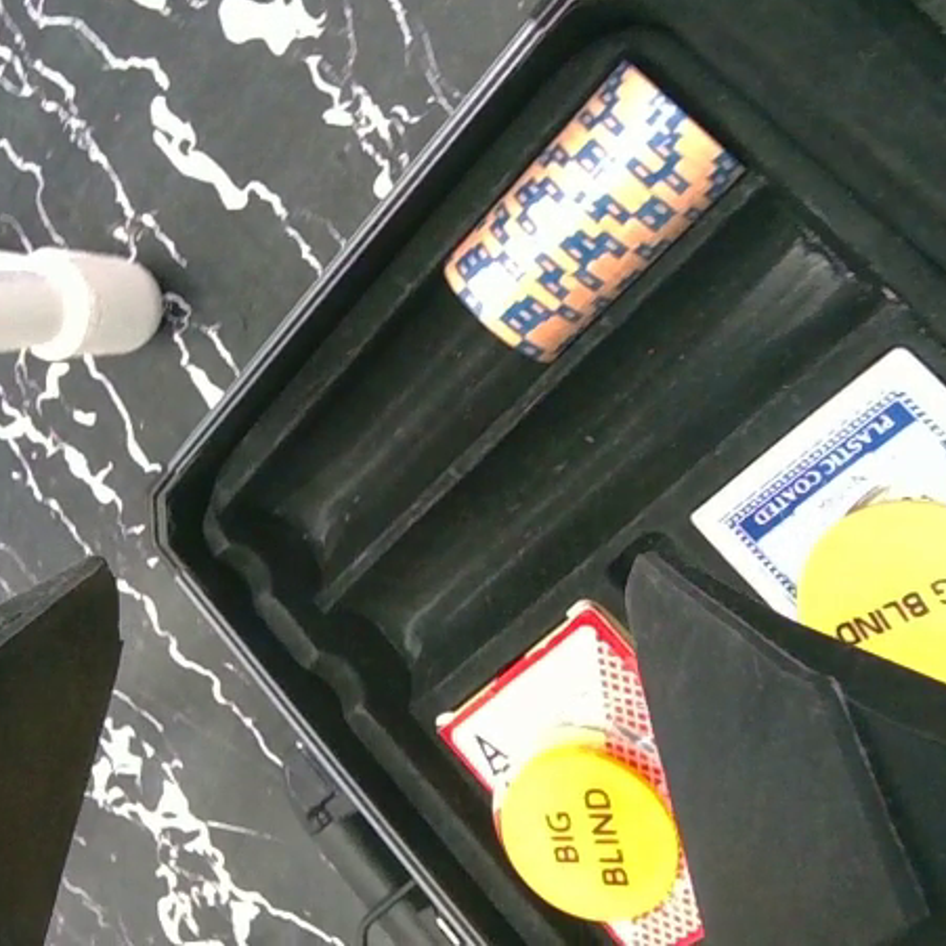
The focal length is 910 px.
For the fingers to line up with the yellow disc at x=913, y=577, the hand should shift 5 in to the right.
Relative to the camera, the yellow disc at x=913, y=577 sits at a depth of 8 in.
